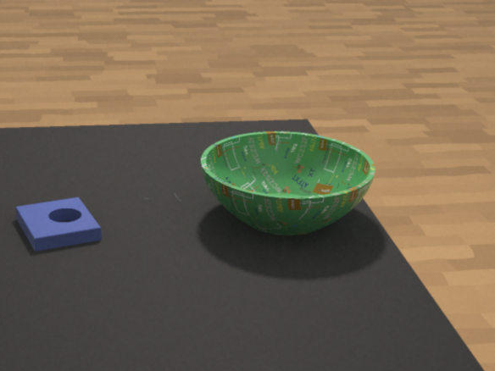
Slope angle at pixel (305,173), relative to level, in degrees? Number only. 49
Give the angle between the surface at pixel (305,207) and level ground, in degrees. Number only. 73
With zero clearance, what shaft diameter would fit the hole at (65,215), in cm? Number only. 2.7
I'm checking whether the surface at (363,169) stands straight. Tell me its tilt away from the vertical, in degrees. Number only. 17
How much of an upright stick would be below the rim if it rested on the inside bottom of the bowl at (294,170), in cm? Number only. 4.6
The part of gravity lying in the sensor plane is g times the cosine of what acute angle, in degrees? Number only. 24
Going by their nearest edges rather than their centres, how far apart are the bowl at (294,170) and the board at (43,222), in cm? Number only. 9.4
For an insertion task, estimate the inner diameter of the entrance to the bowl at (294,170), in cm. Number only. 13.8
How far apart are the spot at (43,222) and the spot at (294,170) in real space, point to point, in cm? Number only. 23.3
